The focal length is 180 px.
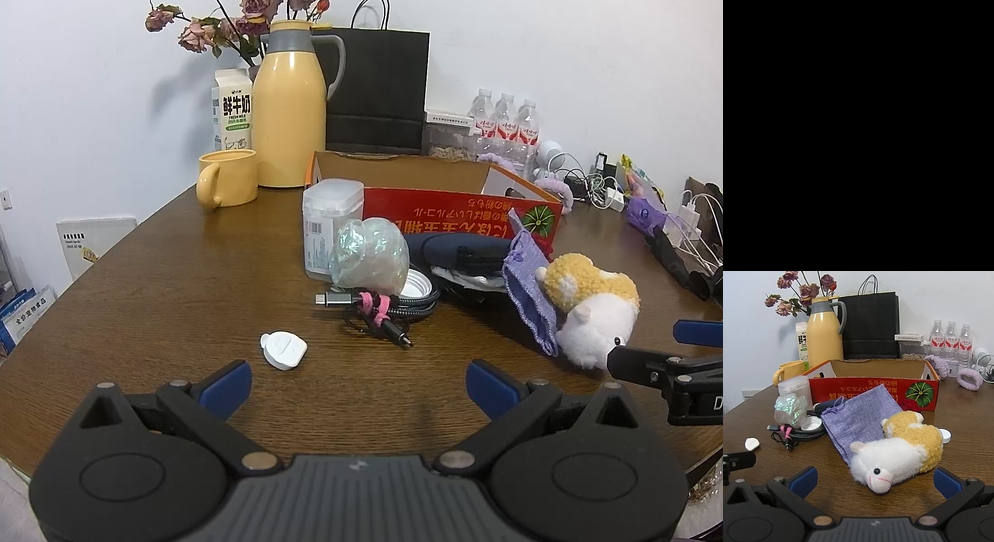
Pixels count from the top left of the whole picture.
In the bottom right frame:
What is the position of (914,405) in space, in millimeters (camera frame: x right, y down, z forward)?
(104, -2, 322)

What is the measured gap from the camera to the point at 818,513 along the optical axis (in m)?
0.058

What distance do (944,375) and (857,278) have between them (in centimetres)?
59.7

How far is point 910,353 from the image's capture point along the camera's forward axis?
0.659 meters

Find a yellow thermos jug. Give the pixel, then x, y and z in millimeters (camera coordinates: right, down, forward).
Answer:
(824,334), at (-123, -259, 598)

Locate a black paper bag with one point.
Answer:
(871,326)

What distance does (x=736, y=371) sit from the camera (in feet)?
3.940

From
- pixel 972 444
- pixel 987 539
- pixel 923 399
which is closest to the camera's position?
pixel 987 539

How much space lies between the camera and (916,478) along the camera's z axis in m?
0.205

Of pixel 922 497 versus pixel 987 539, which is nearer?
pixel 987 539

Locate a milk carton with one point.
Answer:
(802, 342)

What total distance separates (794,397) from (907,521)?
0.281m

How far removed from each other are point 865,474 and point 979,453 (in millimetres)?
192

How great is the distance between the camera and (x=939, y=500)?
0.168m

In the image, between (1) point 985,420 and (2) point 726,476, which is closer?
(2) point 726,476

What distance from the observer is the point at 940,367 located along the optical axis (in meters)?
0.544

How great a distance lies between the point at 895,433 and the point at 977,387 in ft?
1.325

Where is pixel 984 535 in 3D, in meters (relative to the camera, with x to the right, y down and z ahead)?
(0.039, 0.040, 0.034)

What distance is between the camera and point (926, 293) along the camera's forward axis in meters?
0.625

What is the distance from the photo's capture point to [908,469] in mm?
180
